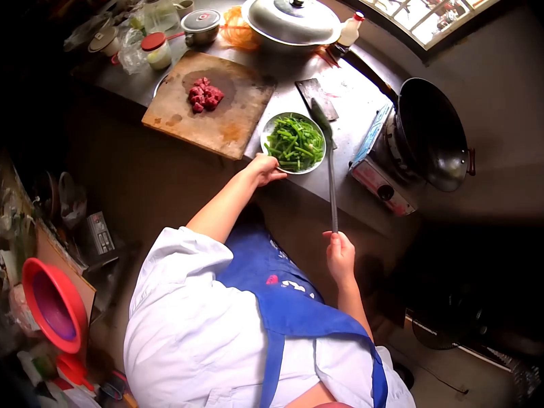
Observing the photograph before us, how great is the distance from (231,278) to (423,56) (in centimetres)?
110.0

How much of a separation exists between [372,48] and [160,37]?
2.855 feet

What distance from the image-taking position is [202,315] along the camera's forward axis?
20.0 cm

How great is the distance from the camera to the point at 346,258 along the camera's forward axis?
16.94 inches

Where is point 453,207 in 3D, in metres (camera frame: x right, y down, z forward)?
(1.833, 0.038, 1.501)

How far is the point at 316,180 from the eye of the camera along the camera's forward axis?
616 millimetres

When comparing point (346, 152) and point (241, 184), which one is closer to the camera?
point (241, 184)

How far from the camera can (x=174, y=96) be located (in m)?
0.538

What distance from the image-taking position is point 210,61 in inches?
21.56

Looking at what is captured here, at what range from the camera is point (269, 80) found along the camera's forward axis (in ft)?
1.919

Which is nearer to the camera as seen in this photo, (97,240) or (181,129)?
(181,129)

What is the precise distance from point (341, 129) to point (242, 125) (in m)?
0.330

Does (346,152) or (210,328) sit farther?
(346,152)

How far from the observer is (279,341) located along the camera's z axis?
0.191 m

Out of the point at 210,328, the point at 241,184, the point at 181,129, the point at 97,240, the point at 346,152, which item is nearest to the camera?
the point at 210,328

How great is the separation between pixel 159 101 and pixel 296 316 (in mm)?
672

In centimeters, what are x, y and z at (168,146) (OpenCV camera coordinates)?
(-91.7, -50.8, 163.4)

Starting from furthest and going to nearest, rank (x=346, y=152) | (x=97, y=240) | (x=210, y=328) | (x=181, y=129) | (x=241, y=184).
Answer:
(x=97, y=240), (x=346, y=152), (x=181, y=129), (x=241, y=184), (x=210, y=328)

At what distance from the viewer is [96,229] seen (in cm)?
92.0

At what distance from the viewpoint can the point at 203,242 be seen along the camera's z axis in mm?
332

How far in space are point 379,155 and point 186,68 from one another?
67.2 centimetres

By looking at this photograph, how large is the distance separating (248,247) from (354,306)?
315mm

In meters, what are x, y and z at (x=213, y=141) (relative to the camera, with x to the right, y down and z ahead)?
(-0.166, -0.176, 0.554)
